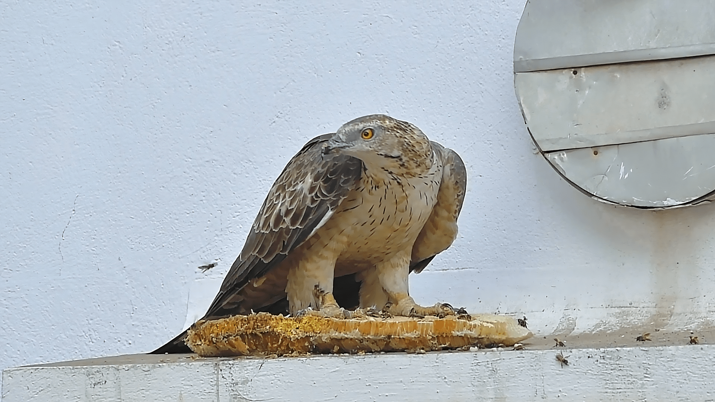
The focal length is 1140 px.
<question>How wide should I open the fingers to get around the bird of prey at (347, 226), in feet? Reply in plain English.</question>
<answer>About 0.7 feet across.</answer>
